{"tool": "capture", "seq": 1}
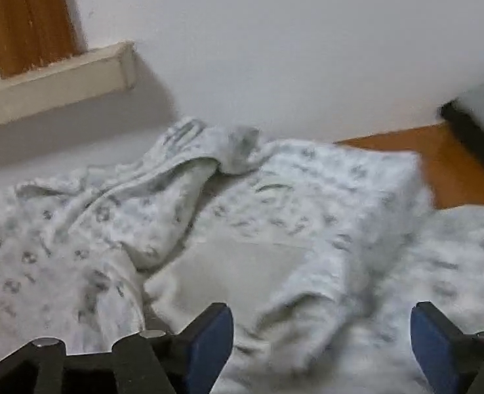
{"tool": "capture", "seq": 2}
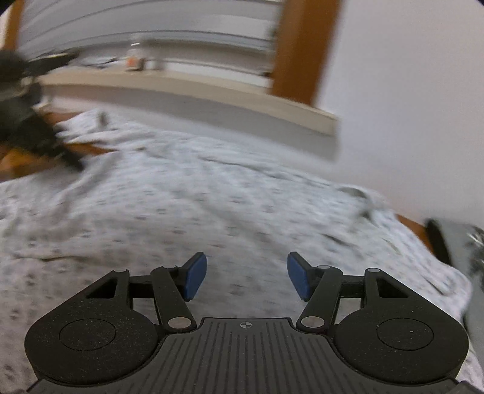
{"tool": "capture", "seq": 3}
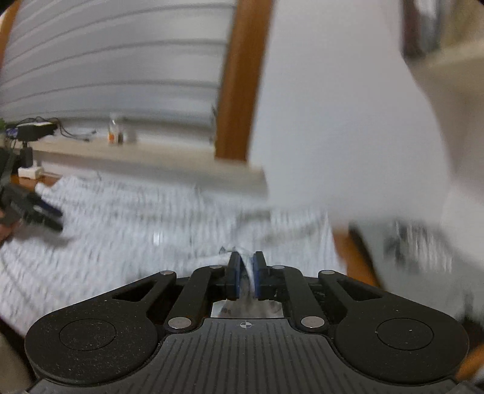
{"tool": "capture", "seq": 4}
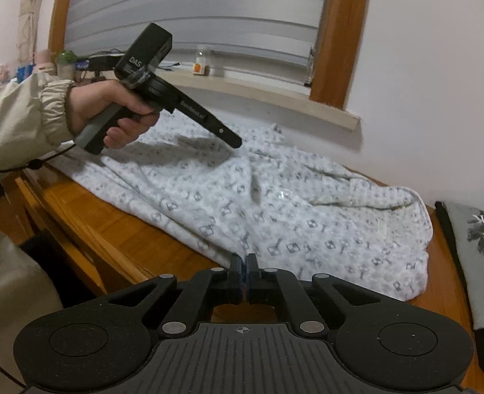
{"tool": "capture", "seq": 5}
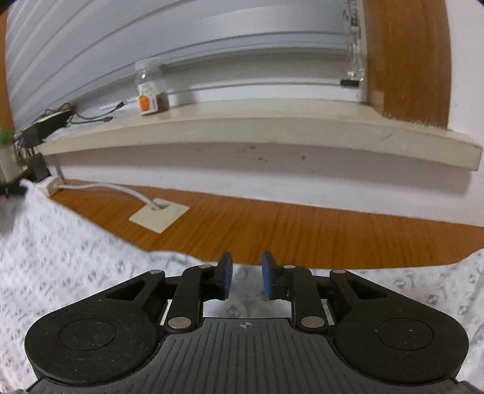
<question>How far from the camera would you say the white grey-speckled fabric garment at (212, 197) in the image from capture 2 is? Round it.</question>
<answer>0.22 m.</answer>
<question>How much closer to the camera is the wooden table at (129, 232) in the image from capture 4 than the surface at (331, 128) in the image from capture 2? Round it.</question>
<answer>0.08 m.</answer>
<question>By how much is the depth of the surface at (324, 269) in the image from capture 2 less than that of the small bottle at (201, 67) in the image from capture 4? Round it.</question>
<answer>0.45 m.</answer>
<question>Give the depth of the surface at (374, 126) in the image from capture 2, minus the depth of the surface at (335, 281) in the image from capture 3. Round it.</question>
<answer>0.22 m.</answer>
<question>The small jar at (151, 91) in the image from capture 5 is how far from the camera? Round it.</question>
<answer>0.28 m.</answer>
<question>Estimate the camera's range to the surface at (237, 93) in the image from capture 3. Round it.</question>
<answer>0.44 m.</answer>
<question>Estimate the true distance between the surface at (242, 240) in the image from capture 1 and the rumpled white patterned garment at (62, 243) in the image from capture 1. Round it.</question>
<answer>0.13 m.</answer>
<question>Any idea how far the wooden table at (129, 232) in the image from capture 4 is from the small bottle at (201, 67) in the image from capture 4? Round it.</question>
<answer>0.50 m.</answer>
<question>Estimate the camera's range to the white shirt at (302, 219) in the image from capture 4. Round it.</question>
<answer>0.26 m.</answer>
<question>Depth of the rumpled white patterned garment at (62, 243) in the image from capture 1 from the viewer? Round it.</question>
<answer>0.32 m.</answer>
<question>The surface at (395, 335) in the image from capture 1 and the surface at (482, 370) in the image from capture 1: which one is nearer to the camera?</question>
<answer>The surface at (482, 370) in the image from capture 1.</answer>
